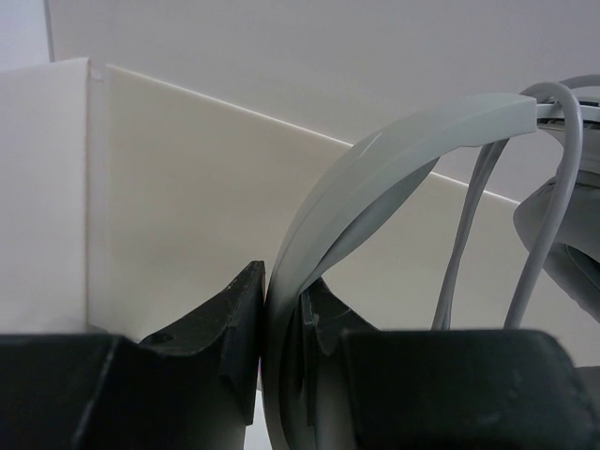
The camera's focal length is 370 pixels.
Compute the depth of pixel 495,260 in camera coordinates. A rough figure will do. About 0.52 m.
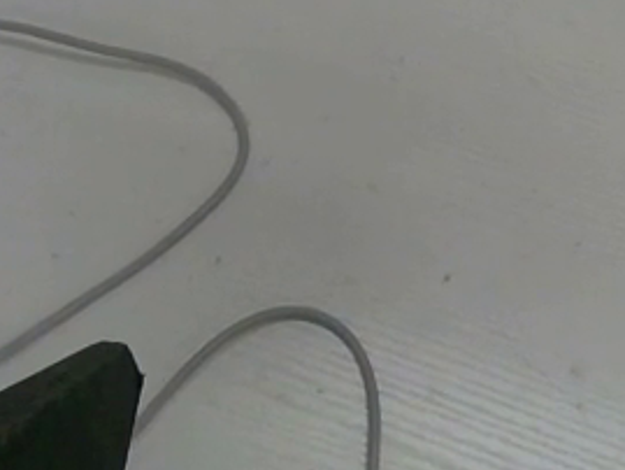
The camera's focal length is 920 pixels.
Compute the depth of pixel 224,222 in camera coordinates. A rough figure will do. About 0.36 m.
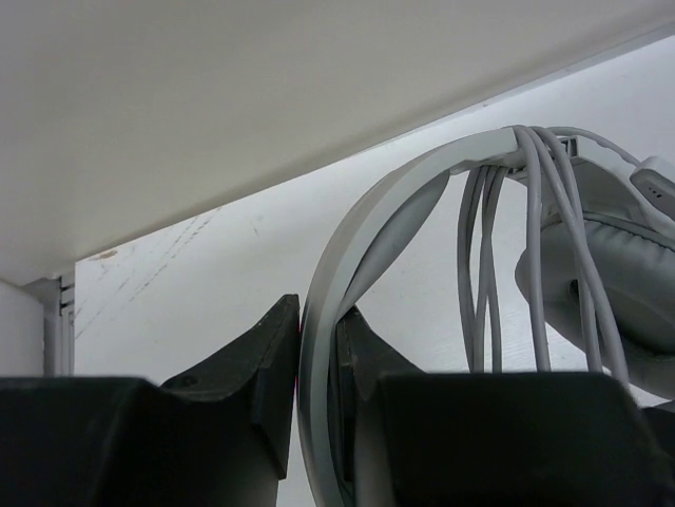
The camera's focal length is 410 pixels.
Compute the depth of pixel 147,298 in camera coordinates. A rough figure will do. About 0.58 m.
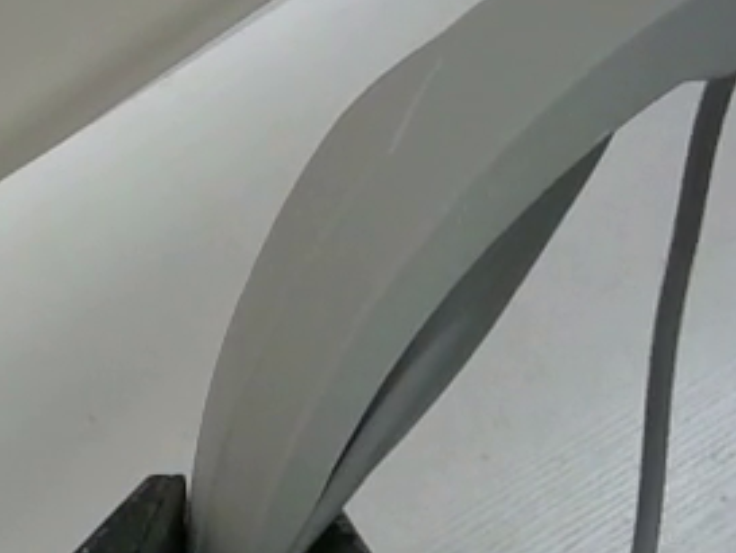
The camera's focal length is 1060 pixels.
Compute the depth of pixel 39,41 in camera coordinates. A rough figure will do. About 0.60 m.
